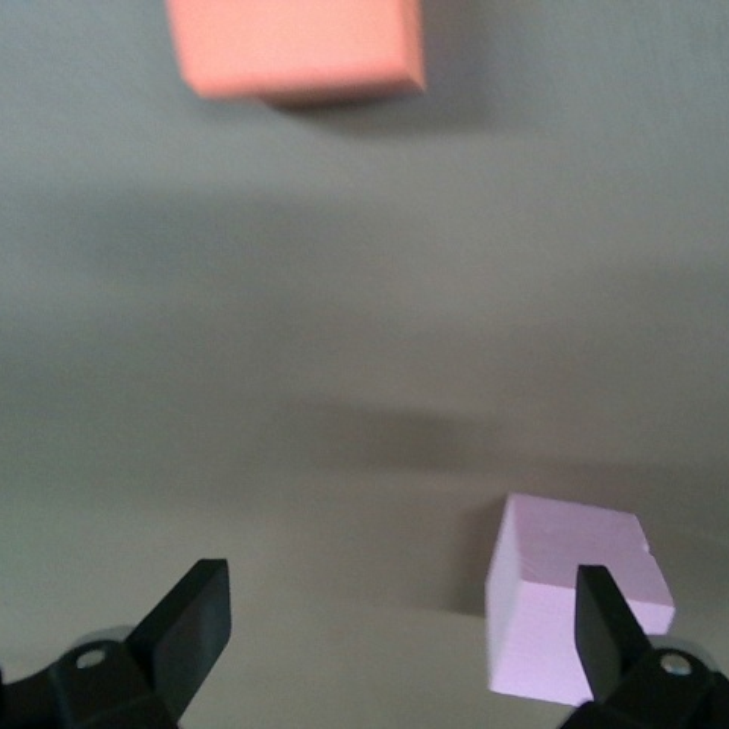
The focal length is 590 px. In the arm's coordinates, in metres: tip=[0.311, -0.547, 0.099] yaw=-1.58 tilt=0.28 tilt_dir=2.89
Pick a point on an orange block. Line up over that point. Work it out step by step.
Orange block: pixel (286, 52)
Spot straight below the gripper: (432, 427)
Gap right in the image ≈ -0.031 m
Gap up in the image ≈ 0.143 m
Image right, in the arm's axes = (cos(yaw), sin(yaw)) = (cos(-1.58), sin(-1.58)) = (-0.009, -1.000)
Image up, in the arm's axes = (-sin(yaw), cos(yaw)) = (1.000, -0.009)
Move = gap right × image right + gap up × image up = -0.031 × (-0.009, -1.000) + 0.143 × (1.000, -0.009) = (0.143, 0.030) m
New position = tip + move = (0.311, -0.547) + (0.143, 0.030) = (0.454, -0.517) m
Length of the move = √(0.143² + 0.030²) = 0.146 m
Lined up before the move (within 0.02 m)? 0.146 ≥ 0.02, so no
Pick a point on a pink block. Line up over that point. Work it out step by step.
Pink block: pixel (549, 538)
Spot straight below the gripper: (432, 427)
Gap right in the image ≈ 0.049 m
Gap up in the image ≈ -0.035 m
Image right, in the arm's axes = (cos(yaw), sin(yaw)) = (cos(-1.58), sin(-1.58)) = (-0.009, -1.000)
Image up, in the arm's axes = (-sin(yaw), cos(yaw)) = (1.000, -0.009)
Move = gap right × image right + gap up × image up = 0.049 × (-0.009, -1.000) + (-0.035) × (1.000, -0.009) = (-0.035, -0.049) m
New position = tip + move = (0.311, -0.547) + (-0.035, -0.049) = (0.276, -0.596) m
Length of the move = √((-0.035)² + (-0.049)²) = 0.060 m
Lined up before the move (within 0.02 m)? 0.060 ≥ 0.02, so no
